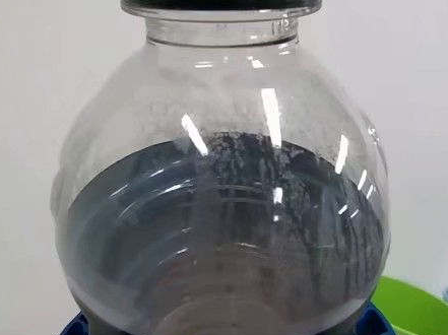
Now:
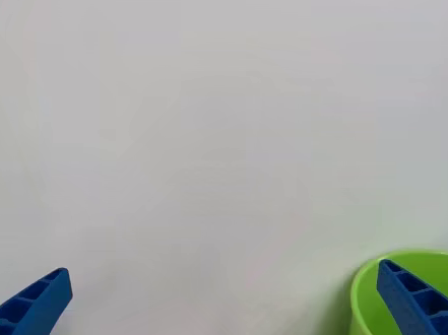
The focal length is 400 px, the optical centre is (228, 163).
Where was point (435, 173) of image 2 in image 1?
[399, 228]
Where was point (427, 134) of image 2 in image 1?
[397, 203]
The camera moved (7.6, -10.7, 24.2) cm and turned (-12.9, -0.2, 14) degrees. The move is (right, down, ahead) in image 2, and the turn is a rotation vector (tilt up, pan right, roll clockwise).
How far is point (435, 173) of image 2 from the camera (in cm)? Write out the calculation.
Match in image 1: (399, 228)
Lens distortion: small
Corrected for the turn = (399, 228) rotated by (12.9, 0.2, -14) degrees = (400, 95)
Parallax in y = 95 - 173 = -78 px
Pixels from centre = 95 - 163 = -68 px
Depth = (focal length * move down - pixels from centre * move ahead) / parallax = (400 * (-10.7) - (-68) * 24.2) / (-78) = (-4280 - (-1645.6)) / (-78) = -2634.4 / (-78) = 33.8 cm
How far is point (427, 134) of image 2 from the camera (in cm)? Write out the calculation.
Match in image 1: (397, 203)
Lens distortion: small
Corrected for the turn = (397, 203) rotated by (12.9, 0.2, -14) degrees = (395, 70)
Parallax in y = 70 - 134 = -64 px
Pixels from centre = 70 - 163 = -93 px
Depth = (focal length * move down - pixels from centre * move ahead) / parallax = (400 * (-10.7) - (-93) * 24.2) / (-64) = (-4280 - (-2250.6)) / (-64) = -2029.4 / (-64) = 31.7 cm
